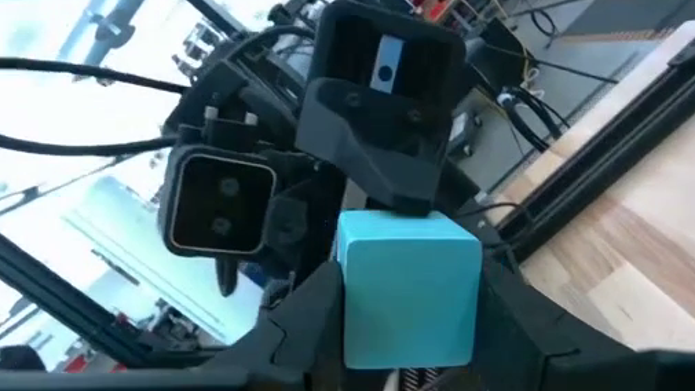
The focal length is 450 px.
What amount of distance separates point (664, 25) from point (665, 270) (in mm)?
2687

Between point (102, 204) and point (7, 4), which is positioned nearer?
point (7, 4)

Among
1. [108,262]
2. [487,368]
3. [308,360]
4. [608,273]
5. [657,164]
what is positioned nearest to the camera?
[308,360]

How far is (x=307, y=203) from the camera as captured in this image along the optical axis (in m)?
0.195

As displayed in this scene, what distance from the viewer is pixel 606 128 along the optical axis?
497 mm

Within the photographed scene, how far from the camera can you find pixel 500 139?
9.892 feet

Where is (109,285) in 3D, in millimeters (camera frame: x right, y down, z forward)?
(-1872, 710, 3481)

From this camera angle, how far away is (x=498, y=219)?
0.564 meters

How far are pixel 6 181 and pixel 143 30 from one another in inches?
56.65

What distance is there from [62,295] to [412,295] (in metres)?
0.585

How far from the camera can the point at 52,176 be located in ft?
10.680

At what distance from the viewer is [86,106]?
132.42 inches

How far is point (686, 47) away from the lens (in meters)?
0.473

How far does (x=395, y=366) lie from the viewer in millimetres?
93

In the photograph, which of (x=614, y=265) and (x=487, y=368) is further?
(x=614, y=265)

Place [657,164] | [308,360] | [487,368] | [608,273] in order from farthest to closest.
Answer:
[657,164] → [608,273] → [487,368] → [308,360]

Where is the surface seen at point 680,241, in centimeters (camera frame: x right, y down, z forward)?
(25.8, 3.6, 33.7)

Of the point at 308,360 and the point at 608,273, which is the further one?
the point at 608,273

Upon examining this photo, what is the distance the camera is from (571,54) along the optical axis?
309.1 centimetres

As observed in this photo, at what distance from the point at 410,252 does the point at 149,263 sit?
12.367 ft

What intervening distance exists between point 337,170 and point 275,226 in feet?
0.121

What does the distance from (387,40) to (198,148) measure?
91 mm

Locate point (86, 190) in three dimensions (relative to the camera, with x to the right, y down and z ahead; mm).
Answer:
(-2003, -36, 3410)
